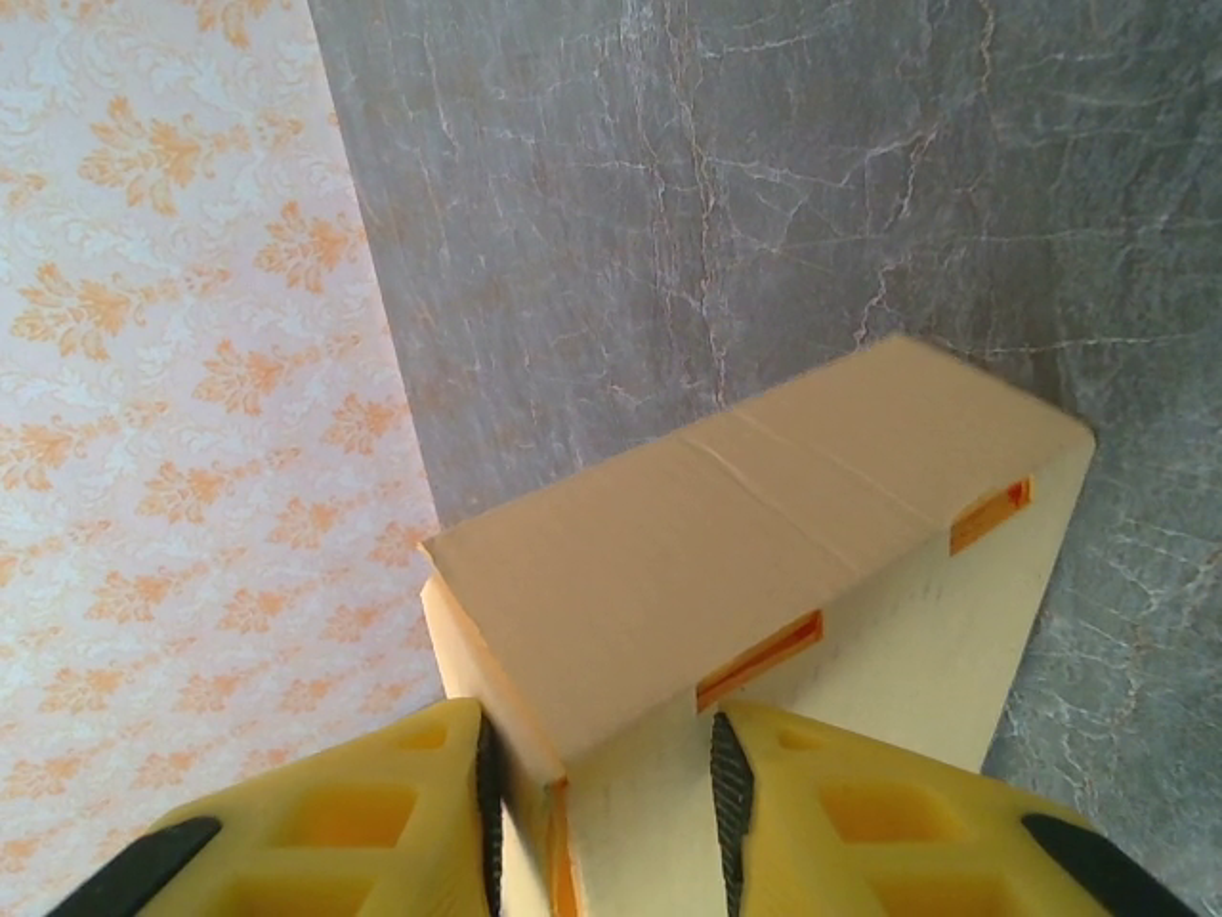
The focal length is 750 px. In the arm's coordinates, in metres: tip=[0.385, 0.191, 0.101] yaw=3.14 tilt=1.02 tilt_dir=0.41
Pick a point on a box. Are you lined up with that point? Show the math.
Box: pixel (764, 535)
Going straight down, the gripper lands at: (1048, 449)
Offset right in the picture ≈ -0.007 m
Offset up in the picture ≈ 0.013 m (as if seen from straight overhead; perspective puts the point's pixel below the landing spot)
Picture right, in the arm's axes = (cos(yaw), sin(yaw)) = (cos(3.14), sin(3.14)) = (-1.000, 0.002)
Picture up, in the arm's axes = (-sin(yaw), cos(yaw)) = (-0.002, -1.000)
Move = offset right × picture right + offset up × picture up = -0.007 × (-1.000, 0.002) + 0.013 × (-0.002, -1.000) = (0.007, -0.013) m
Goal = tip + move = (0.385, 0.191) + (0.007, -0.013) = (0.392, 0.178) m
Distance to move = √(0.007² + (-0.013)²) = 0.015 m
Lined up (within 0.02 m)? 0.015 < 0.02, so yes
